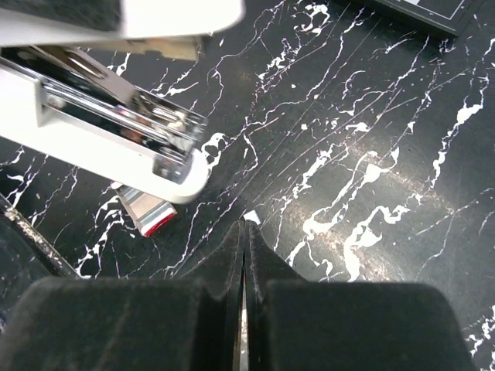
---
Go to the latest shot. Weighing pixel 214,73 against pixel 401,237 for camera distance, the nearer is pixel 401,237.
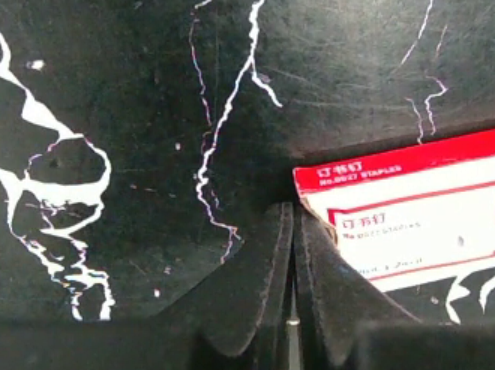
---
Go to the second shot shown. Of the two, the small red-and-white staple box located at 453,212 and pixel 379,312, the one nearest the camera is pixel 379,312.
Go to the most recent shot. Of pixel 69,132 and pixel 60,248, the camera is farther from pixel 60,248.
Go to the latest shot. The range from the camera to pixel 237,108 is 12.9cm.
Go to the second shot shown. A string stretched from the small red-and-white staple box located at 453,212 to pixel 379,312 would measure 6.5cm.
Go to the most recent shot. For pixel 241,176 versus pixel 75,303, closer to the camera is pixel 241,176.
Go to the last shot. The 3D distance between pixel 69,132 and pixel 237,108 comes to 3.6cm.
